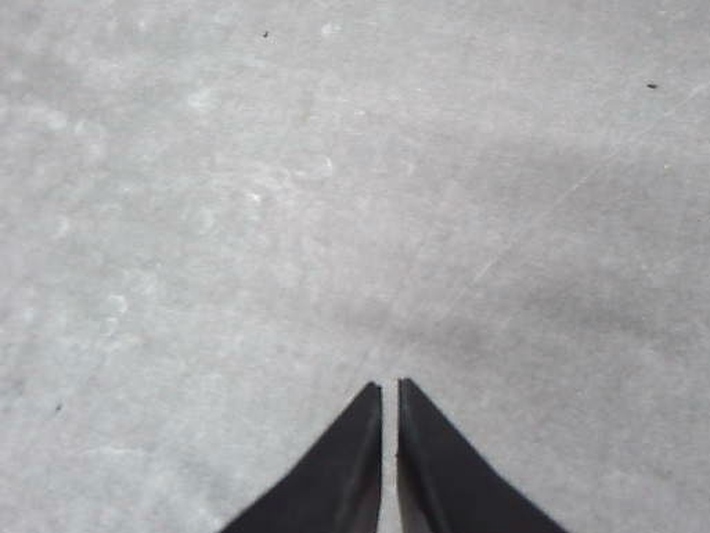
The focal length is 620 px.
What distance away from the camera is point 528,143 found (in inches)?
12.86

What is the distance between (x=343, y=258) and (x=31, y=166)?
0.655 feet

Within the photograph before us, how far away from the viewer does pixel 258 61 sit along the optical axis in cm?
37.6

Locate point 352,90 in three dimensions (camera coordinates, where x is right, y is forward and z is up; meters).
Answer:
(-0.002, 0.358, 0.101)

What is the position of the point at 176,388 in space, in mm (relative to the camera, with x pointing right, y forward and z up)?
(-88, 317, -60)

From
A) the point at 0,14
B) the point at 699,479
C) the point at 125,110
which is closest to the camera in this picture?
the point at 699,479

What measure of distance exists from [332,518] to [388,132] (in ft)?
0.944

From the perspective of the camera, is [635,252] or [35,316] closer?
[635,252]

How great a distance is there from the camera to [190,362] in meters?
0.320

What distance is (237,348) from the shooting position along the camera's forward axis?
1.045ft

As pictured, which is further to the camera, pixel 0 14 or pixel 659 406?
pixel 0 14

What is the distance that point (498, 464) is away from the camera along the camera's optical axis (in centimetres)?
27.7

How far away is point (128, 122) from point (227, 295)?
131mm

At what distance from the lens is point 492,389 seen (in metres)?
0.288

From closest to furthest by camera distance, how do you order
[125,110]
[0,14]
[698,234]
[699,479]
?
[699,479] < [698,234] < [125,110] < [0,14]

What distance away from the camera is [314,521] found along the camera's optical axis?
77mm

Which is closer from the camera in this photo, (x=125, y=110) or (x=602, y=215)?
(x=602, y=215)

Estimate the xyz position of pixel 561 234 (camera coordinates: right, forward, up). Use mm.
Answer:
(103, 307, 16)

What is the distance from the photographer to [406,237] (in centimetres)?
32.2

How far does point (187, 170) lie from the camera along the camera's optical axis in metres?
0.359

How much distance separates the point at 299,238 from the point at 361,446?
0.241m

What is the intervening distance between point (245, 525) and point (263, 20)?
0.362 metres

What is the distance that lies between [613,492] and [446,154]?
18.2 centimetres
